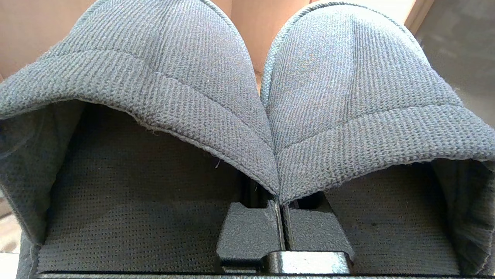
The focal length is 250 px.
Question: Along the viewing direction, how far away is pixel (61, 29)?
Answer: around 38.8in

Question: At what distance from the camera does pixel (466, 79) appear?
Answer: around 37.8in

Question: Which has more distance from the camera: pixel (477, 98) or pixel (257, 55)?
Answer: pixel (257, 55)

